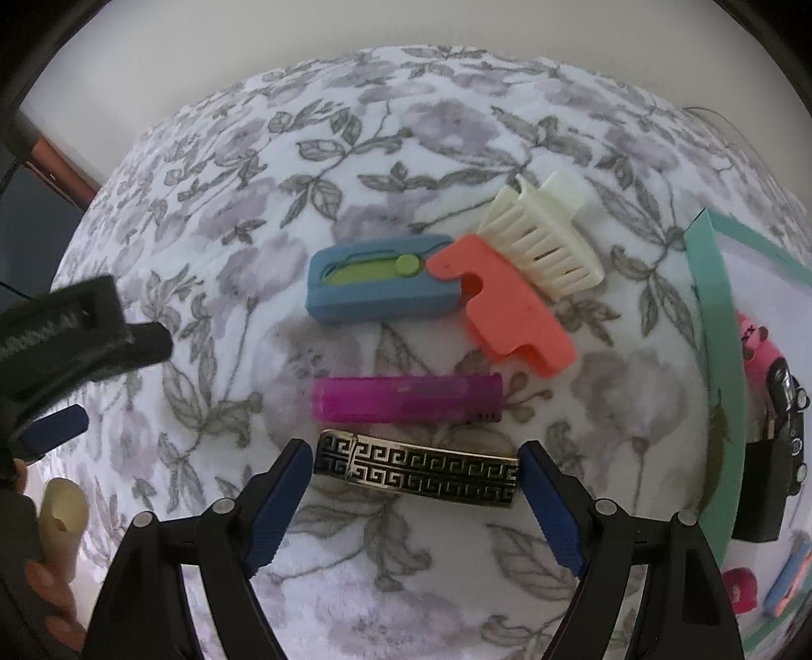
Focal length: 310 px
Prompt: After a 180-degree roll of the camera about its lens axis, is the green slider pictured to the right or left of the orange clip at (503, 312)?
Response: Right

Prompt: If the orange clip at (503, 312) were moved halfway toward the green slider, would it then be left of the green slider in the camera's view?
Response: No

